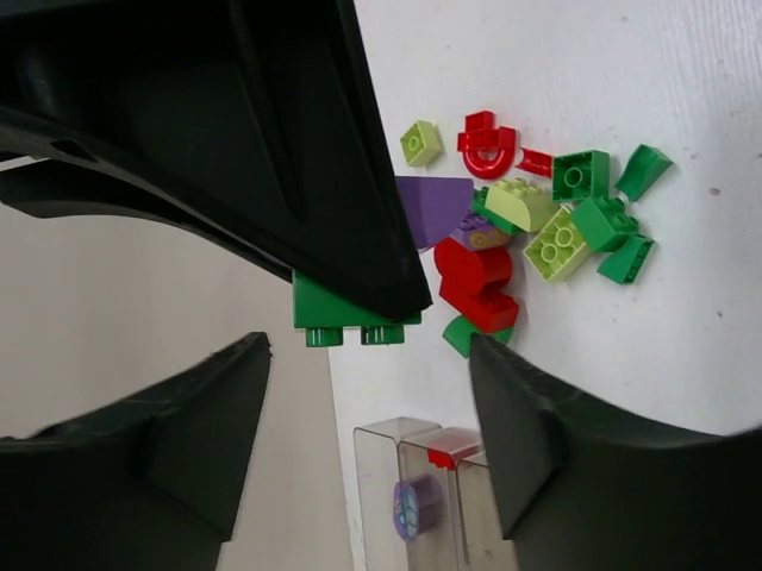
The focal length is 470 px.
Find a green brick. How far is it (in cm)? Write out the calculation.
Location: (623, 267)
Edge pixels: (613, 279), (638, 235)
Apparent size = √((638 − 613)² + (279 − 235)²) = 51 px
Real size ≈ 3.1 cm
Depth = focal length × real size / apparent size = 470 × 3.1 / 51 = 28.6 cm
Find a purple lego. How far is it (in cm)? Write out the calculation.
Location: (474, 232)
Edge pixels: (470, 249), (490, 222)
Apparent size = √((490 − 470)² + (249 − 222)²) = 34 px
Real size ≈ 2.6 cm
Depth = focal length × real size / apparent size = 470 × 2.6 / 34 = 35.9 cm
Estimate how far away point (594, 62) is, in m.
0.317
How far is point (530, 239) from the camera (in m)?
0.369
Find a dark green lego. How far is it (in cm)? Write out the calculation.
Location: (601, 219)
Edge pixels: (587, 199), (621, 244)
Apparent size = √((621 − 587)² + (244 − 199)²) = 56 px
Real size ≈ 3.5 cm
Depth = focal length × real size / apparent size = 470 × 3.5 / 56 = 29.4 cm
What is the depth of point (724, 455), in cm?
4.1
